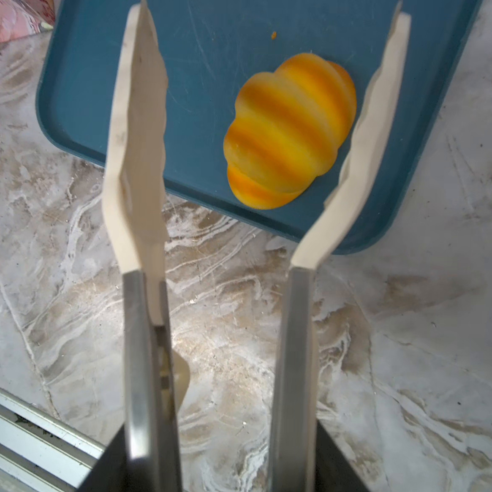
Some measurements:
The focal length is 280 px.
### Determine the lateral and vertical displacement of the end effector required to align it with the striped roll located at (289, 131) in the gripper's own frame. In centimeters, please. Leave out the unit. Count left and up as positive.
[-3.4, 7.4]

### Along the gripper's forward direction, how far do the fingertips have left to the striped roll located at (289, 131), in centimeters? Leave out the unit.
9.7

